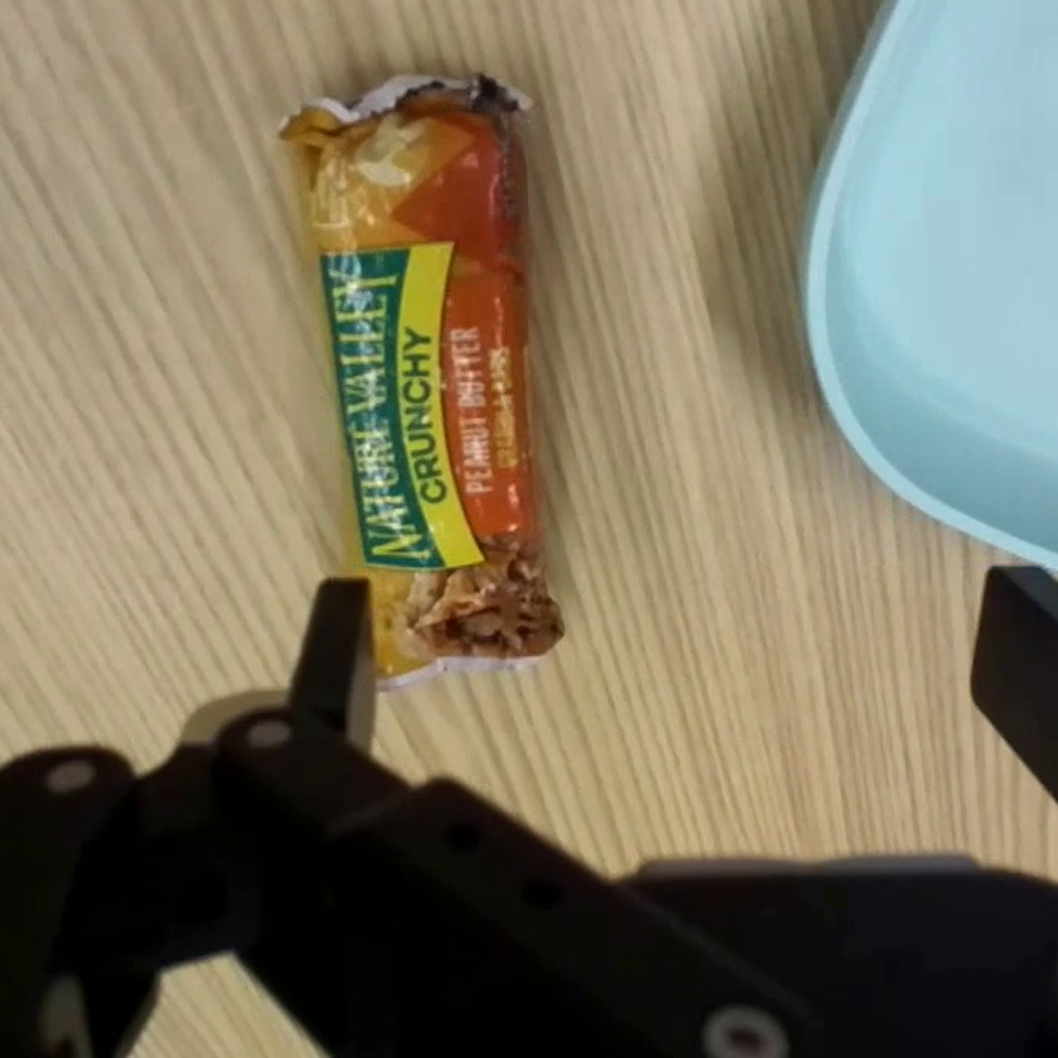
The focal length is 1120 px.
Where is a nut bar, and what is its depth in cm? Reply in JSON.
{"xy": [410, 154], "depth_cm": 19.5}
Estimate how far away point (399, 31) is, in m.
0.209
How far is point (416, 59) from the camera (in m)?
0.211
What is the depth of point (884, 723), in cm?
28.6
